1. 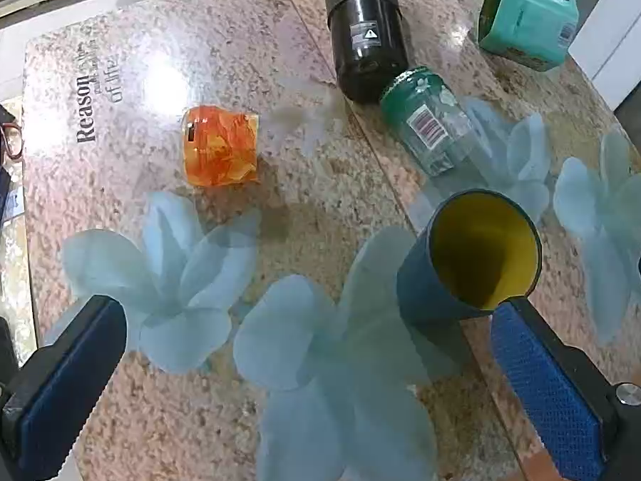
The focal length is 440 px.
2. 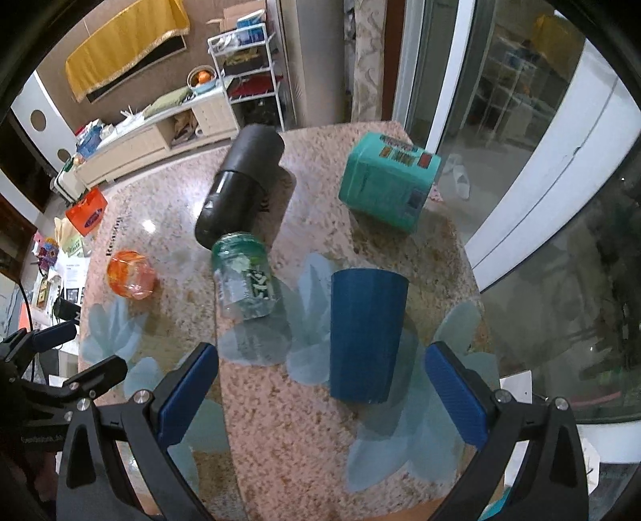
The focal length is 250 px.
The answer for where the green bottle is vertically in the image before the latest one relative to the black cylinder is down.
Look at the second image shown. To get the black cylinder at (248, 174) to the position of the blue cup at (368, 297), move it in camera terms 127 mm to the right, 138 mm down and 67 mm back.
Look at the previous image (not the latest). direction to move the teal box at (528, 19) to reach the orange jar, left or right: left
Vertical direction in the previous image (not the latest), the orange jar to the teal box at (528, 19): up.
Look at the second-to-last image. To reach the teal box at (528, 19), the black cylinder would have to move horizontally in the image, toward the right.
